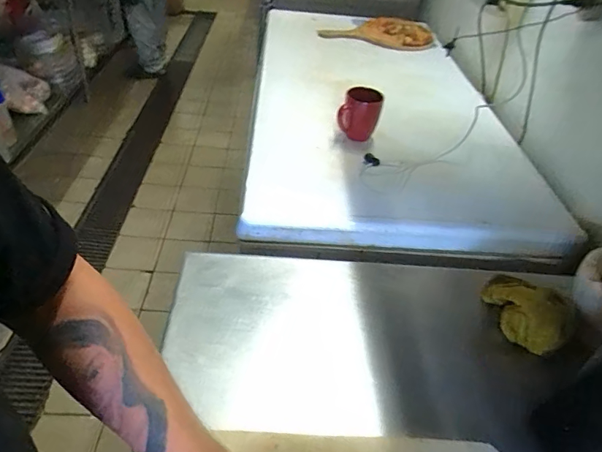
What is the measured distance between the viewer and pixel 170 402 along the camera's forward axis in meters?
0.365

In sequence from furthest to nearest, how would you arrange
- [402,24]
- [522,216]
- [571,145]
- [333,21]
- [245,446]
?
[333,21] > [402,24] > [571,145] > [522,216] > [245,446]

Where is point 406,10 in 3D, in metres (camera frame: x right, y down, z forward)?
(0.521, -1.061, 2.115)

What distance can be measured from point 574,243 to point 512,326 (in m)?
0.299

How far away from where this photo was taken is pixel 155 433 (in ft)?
1.157

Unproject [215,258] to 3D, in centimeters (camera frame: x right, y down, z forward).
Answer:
(-13.5, 5.1, 67.7)

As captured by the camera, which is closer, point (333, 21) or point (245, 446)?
point (245, 446)

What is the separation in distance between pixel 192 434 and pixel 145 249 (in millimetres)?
1653

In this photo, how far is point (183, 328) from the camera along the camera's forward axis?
1.882 ft

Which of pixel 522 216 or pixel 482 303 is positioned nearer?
pixel 482 303

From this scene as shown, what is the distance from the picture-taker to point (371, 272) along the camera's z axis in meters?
0.692

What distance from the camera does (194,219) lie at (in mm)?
2085

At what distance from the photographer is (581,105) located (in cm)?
100.1

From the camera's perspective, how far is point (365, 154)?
909 millimetres

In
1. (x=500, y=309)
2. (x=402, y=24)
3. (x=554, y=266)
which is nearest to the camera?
(x=500, y=309)

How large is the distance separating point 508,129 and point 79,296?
1025 mm

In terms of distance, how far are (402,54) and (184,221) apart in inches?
48.37

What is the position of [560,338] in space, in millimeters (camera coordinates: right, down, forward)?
(346, 149, 572)

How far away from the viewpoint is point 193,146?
2.606 metres

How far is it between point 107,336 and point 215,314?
0.242m

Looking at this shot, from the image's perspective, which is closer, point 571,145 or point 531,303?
point 531,303

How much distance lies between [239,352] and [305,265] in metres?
0.183

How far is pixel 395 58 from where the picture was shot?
4.570 feet
